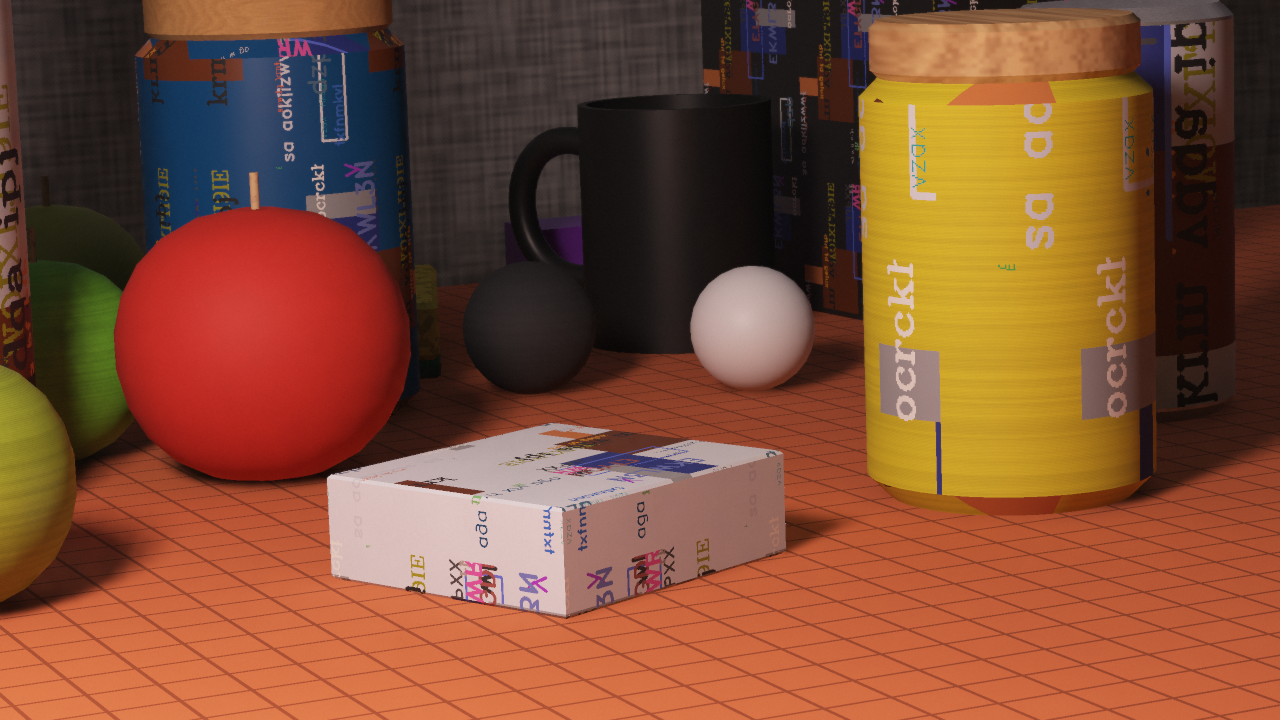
> Give the depth of pixel (x=50, y=469) relative to the camera. Give it in inches. Use a full sentence.
The depth at pixel (x=50, y=469) is 29.1 in.
> Pixel (x=29, y=440) and the ball at (x=752, y=328): which is further from the camera? Use a full sentence.
Of pixel (x=29, y=440) and the ball at (x=752, y=328), the camera is farther from the ball at (x=752, y=328).
> I'd like the distance from the camera to the jar at (x=1008, y=260). Give it in inches. Use a full sentence.
The jar at (x=1008, y=260) appears at a camera distance of 31.7 in.
> What's the distance from my viewpoint to the mug at (x=656, y=207)? Give it in inches. Use a full sentence.
The z-distance from the camera to the mug at (x=656, y=207) is 43.0 in.
> In this picture, how far from the camera is the box at (x=557, y=517)? Give it in inches. Use a full sentence.
The box at (x=557, y=517) appears at a camera distance of 28.5 in.
